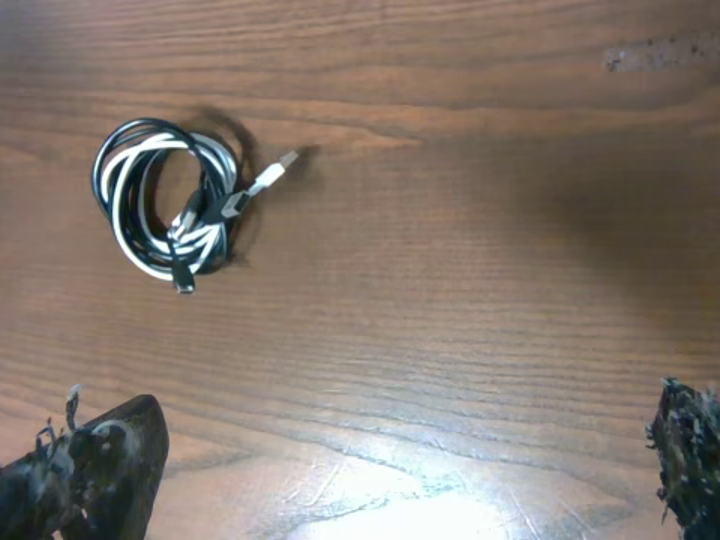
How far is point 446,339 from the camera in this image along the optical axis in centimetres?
25.0

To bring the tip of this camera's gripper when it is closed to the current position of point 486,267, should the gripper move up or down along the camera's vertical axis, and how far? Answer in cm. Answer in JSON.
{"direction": "up", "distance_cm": 3.6}

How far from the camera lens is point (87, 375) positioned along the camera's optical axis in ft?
1.067

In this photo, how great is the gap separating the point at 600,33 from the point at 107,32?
33.8cm

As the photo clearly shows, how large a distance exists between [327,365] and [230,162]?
12.8 cm

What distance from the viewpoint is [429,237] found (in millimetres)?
262

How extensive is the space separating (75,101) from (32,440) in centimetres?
23.6

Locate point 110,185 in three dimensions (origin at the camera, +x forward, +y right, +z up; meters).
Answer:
(0.299, -0.147, 0.050)

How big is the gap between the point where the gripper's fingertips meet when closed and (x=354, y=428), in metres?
0.173

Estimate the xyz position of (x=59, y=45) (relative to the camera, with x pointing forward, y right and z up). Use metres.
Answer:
(0.382, -0.226, 0.169)

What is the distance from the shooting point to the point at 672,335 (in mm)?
214

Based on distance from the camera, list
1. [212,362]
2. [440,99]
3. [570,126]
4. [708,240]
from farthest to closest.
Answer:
[212,362], [440,99], [570,126], [708,240]

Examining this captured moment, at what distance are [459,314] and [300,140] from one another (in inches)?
5.60

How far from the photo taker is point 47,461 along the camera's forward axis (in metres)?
0.071

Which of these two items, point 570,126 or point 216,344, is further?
point 216,344

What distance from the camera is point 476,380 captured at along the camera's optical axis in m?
0.242

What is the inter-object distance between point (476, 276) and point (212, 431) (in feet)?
0.574

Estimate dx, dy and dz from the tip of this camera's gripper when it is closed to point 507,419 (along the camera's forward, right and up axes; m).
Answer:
(0.139, 0.065, -0.039)

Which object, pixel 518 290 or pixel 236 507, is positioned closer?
pixel 518 290

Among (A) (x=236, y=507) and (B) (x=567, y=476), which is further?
(A) (x=236, y=507)

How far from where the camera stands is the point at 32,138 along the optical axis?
37.6 cm

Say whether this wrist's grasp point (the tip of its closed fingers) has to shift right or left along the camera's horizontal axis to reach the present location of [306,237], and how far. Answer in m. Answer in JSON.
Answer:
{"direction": "left", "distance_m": 0.038}

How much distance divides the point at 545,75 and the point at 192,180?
222 millimetres

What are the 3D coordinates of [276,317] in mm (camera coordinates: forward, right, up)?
(286, -47, -27)

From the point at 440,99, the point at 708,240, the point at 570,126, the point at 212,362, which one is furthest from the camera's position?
the point at 212,362

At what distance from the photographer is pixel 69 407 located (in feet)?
1.070

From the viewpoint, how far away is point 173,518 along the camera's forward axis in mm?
289
